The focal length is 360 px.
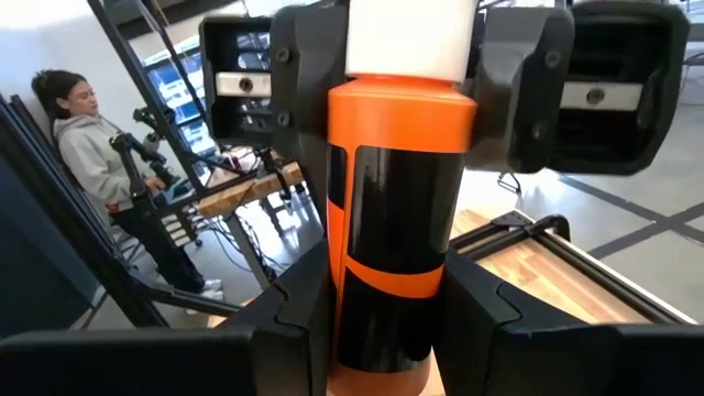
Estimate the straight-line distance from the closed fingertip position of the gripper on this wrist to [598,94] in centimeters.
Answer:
10.2

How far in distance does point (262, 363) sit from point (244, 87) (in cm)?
14.2

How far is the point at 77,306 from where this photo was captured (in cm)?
285.7

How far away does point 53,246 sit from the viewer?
9.211 feet

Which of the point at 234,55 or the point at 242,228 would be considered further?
the point at 242,228

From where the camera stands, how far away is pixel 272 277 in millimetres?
1854

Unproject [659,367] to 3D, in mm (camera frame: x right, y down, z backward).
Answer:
(31, 17, -35)

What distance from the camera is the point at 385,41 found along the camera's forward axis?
0.230 feet

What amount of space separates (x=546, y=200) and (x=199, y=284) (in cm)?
229.4

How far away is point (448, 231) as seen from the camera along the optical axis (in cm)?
7.9

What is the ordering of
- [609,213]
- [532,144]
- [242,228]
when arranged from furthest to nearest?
[609,213]
[242,228]
[532,144]

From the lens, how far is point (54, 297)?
2.67 metres

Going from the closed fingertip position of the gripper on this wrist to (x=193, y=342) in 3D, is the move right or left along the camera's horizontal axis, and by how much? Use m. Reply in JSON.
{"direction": "left", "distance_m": 0.026}

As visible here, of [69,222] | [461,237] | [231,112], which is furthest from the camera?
[461,237]

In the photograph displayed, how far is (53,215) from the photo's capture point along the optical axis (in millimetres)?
523

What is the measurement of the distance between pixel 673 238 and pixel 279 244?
228.3 centimetres

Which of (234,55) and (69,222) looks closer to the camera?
(234,55)

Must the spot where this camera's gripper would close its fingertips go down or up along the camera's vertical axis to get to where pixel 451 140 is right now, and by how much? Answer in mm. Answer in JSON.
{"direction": "up", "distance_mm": 29}

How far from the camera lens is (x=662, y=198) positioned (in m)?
1.91

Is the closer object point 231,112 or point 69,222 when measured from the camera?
point 231,112

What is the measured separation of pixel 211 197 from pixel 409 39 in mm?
1750

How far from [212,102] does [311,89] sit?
87 mm

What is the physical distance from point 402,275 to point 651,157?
0.389 feet

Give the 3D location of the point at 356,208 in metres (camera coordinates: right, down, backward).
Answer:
(0.001, 0.003, -0.075)

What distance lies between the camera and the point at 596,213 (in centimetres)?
198.5

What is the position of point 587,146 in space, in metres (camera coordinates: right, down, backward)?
(0.095, -0.019, -0.142)

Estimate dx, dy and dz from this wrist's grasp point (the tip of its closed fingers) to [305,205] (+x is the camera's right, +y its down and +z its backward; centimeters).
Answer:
(-40.1, 7.2, -301.2)
